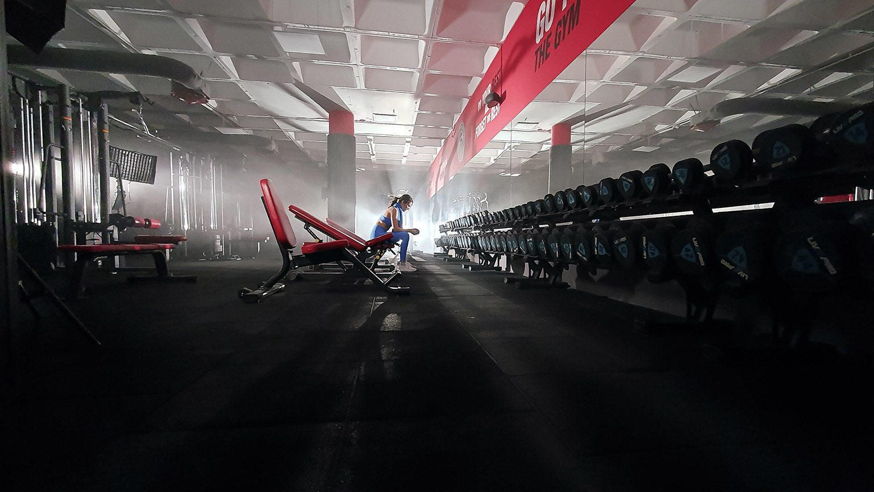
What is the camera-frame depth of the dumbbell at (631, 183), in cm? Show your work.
Opposite edges: (630, 171), (630, 200)
True size across the view ≈ 17.6 cm
Apparent size = 200 − 171 = 29 px
Focal length ≈ 320 px
Distance from the camera = focal length × true size ÷ apparent size = 320 × 17.6 ÷ 29 = 194.2 cm
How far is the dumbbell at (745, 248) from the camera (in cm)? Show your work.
Opposite edges: (741, 214), (742, 292)
True size across the view ≈ 29.0 cm
Apparent size = √((742 − 741)² + (292 − 214)²) = 78 px
Distance from the camera = focal length × true size ÷ apparent size = 320 × 29.0 ÷ 78 = 119.0 cm
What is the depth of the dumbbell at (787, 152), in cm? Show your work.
Opposite edges: (752, 148), (814, 148)
True size across the view ≈ 22.2 cm
Apparent size = 814 − 752 = 62 px
Distance from the camera = focal length × true size ÷ apparent size = 320 × 22.2 ÷ 62 = 114.6 cm
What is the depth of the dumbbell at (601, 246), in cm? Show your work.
Opposite edges: (600, 226), (604, 265)
True size across the view ≈ 24.0 cm
Apparent size = √((604 − 600)² + (265 − 226)²) = 39 px
Distance from the camera = focal length × true size ÷ apparent size = 320 × 24.0 ÷ 39 = 196.9 cm
